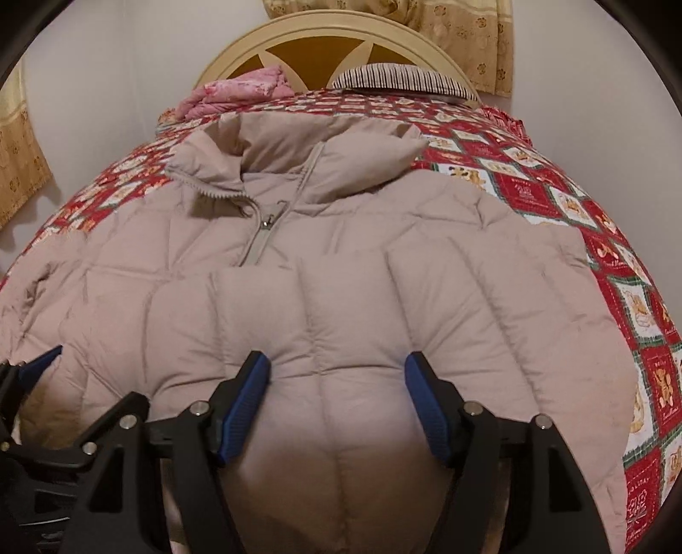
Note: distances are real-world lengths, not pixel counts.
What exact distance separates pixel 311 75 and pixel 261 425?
1.628 meters

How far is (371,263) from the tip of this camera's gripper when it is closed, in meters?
0.054

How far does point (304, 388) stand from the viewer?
0.339 feet

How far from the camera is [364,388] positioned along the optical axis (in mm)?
102

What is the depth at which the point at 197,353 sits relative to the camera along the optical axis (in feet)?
0.346

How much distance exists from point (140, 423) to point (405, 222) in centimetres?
18.9

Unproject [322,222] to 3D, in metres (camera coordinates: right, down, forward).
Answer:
(-0.008, -0.049, 0.184)

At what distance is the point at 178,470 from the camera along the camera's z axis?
0.152 ft

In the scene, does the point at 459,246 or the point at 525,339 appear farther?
the point at 459,246

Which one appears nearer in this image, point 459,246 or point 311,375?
point 311,375

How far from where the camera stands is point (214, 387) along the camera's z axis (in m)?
0.099

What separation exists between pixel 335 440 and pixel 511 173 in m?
0.436

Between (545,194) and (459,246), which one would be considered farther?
(545,194)

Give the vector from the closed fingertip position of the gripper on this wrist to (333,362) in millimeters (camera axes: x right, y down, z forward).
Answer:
(-1, -6, -20)

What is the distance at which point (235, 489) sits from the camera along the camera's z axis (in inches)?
2.92

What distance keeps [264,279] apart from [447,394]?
3.94 inches

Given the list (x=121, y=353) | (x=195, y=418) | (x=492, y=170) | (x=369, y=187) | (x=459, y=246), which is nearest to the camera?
(x=195, y=418)

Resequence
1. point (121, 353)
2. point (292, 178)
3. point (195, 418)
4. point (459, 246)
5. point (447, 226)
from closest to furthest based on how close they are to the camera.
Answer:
point (195, 418) → point (121, 353) → point (459, 246) → point (447, 226) → point (292, 178)

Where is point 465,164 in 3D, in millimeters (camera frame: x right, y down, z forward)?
(195, -186, 320)

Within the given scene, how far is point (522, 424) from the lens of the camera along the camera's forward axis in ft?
0.210

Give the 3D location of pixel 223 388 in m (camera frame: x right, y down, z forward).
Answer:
(-0.040, 0.035, 0.085)

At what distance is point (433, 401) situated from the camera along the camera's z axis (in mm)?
80

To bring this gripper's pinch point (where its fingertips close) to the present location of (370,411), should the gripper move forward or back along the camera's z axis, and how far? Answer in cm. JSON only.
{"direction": "back", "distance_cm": 3.4}

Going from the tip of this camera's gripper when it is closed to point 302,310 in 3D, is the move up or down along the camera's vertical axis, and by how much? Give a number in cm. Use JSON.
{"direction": "up", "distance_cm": 2.7}

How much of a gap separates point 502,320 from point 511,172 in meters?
0.355

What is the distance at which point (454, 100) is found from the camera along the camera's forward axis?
0.835 metres

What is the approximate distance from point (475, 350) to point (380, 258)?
0.068 m
